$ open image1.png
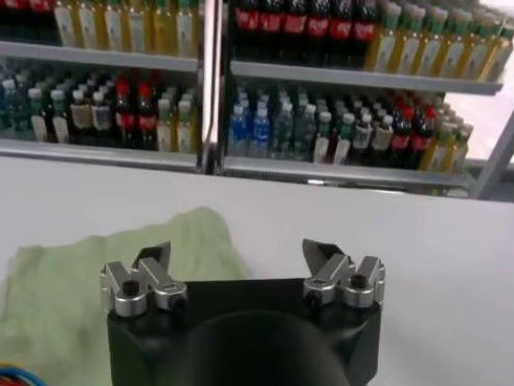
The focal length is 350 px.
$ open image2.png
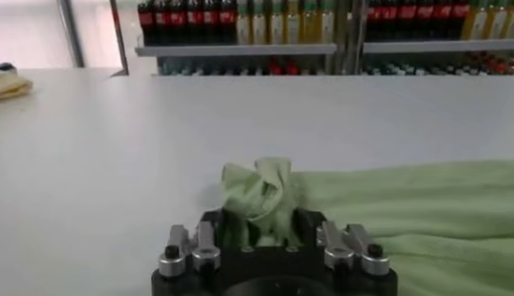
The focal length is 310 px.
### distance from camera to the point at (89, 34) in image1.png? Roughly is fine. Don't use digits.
One thousand forty-one millimetres.

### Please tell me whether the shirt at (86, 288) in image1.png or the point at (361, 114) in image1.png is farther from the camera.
The point at (361, 114) in image1.png.

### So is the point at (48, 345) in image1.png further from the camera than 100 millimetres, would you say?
Yes.

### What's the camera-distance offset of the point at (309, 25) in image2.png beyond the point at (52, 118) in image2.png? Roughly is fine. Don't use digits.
Eight hundred ninety-three millimetres.

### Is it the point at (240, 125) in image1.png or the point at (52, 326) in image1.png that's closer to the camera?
The point at (52, 326) in image1.png.

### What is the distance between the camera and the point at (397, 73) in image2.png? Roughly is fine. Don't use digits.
One thousand four hundred seven millimetres.

